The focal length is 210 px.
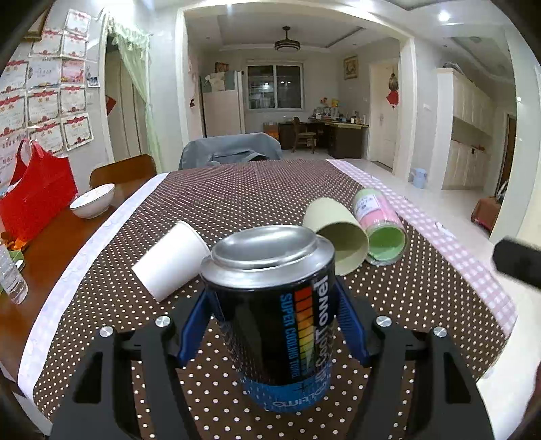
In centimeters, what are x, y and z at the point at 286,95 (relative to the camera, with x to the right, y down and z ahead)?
(34.6, -312.6, 428.8)

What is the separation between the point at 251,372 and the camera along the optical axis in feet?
0.29

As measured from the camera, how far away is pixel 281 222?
0.37m

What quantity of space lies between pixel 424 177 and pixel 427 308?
10.525 ft

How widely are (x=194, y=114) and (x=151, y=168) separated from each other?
217.4 cm

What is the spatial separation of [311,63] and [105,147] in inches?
190.68

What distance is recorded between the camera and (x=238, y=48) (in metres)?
3.30

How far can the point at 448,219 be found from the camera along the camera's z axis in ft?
5.71

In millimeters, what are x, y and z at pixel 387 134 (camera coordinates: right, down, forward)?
(2169, -1728, 3206)

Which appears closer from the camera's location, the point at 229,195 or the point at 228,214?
the point at 228,214

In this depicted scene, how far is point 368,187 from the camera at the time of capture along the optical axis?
0.52 meters

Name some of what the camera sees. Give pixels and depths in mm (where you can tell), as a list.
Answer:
- white cup (169,260): 215 mm
- white bowl (93,201): 410 mm
- red bag (37,199)
- plastic bottle (10,277)
- covered chair (230,150): 948 mm

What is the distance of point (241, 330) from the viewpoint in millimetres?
79

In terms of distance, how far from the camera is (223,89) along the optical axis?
304.2 cm

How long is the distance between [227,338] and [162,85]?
2539 mm

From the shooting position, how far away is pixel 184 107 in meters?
1.89

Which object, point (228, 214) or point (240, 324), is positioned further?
point (228, 214)

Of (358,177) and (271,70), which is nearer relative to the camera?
(358,177)
